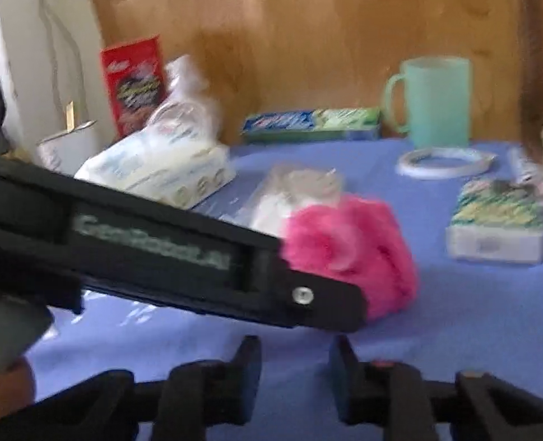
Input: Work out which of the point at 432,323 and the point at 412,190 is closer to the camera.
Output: the point at 432,323
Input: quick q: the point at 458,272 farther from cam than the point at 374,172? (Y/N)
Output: N
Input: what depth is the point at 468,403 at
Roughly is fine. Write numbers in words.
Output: seventy-two millimetres
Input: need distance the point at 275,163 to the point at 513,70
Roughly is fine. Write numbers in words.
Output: three hundred twenty-six millimetres
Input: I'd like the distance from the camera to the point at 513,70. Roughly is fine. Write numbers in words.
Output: four hundred forty-one millimetres
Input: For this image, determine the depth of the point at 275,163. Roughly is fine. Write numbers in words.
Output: four hundred sixty-three millimetres
